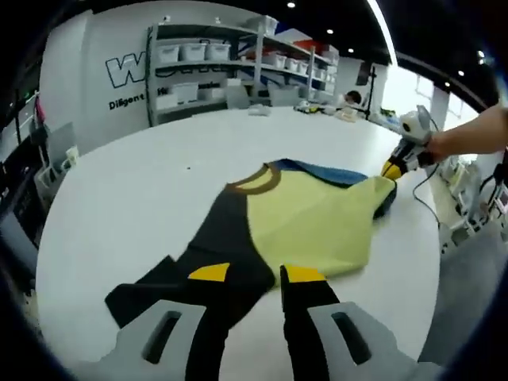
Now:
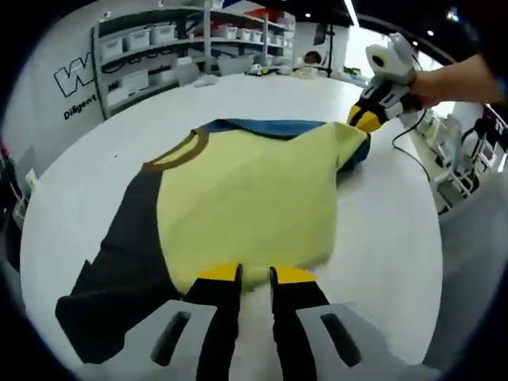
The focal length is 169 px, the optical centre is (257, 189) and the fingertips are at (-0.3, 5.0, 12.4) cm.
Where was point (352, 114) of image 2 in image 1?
[384, 168]
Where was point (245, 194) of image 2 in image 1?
[317, 226]
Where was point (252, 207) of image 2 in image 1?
[322, 234]
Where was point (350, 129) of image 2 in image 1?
[383, 181]
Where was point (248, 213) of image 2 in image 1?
[320, 237]
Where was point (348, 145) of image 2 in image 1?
[382, 194]
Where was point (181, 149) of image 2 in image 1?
[258, 179]
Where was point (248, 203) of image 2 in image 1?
[319, 231]
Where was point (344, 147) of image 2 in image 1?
[379, 196]
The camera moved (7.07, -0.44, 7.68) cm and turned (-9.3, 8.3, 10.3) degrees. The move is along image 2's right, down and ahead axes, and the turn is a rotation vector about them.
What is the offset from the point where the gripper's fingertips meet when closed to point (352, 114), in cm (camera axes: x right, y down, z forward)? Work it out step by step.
In image 1: (384, 168)
Lens distortion: too large to triangulate
Depth ≈ 22.4 cm
Right of the camera ≈ 15.5 cm
Down from the camera ≈ -12.3 cm
From the fingertips = (right, down, depth) − fingertips = (15.5, -12.3, 22.4) − (-0.3, 5.0, 12.4) = (15.8, -17.3, 10.0) cm
Between the fingers? no
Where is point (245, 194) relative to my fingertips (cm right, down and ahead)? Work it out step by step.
In image 1: (317, 226)
Lens distortion: too large to triangulate
Depth ≈ 17.4 cm
Right of the camera = (x − centre x) × depth ÷ focal length = (245 − 257) × 17.4 ÷ 169 = -1.2 cm
Down from the camera = (y − centre y) × depth ÷ focal length = (194 − 189) × 17.4 ÷ 169 = 0.5 cm
From the fingertips = (right, down, depth) − fingertips = (-1.2, 0.5, 17.4) − (-0.3, 5.0, 12.4) = (-0.9, -4.5, 5.0) cm
Between the fingers? no
